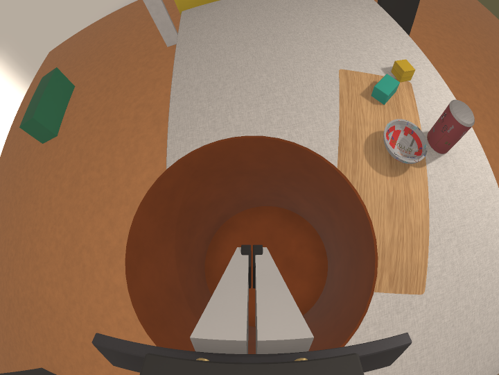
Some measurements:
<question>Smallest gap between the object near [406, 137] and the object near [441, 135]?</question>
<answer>0.03 m</answer>
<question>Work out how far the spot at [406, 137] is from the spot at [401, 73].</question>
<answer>0.19 m</answer>
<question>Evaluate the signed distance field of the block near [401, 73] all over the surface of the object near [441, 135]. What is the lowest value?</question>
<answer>0.16 m</answer>
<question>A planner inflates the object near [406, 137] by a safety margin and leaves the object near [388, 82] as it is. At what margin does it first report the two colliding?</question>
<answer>0.07 m</answer>
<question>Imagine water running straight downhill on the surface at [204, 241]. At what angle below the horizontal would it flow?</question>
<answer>87°</answer>
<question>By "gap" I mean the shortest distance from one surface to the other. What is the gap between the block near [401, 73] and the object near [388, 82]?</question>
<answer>0.04 m</answer>
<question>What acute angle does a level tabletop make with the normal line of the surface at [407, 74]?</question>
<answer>1°</answer>
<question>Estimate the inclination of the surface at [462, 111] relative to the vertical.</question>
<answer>90°</answer>
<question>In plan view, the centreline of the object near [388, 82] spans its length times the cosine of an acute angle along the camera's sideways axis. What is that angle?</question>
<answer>42°</answer>
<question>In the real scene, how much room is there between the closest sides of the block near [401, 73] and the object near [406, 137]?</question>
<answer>0.16 m</answer>
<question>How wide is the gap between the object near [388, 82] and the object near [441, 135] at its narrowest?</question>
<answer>0.12 m</answer>
